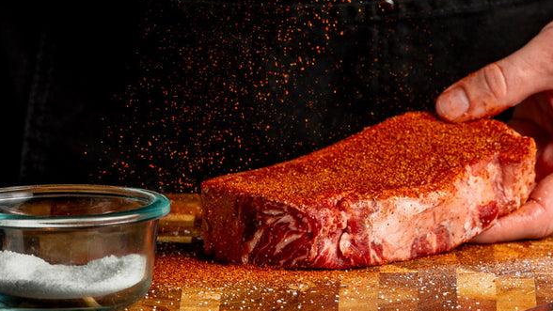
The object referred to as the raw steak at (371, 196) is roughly 18 cm long.
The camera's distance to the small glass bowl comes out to 86 cm.
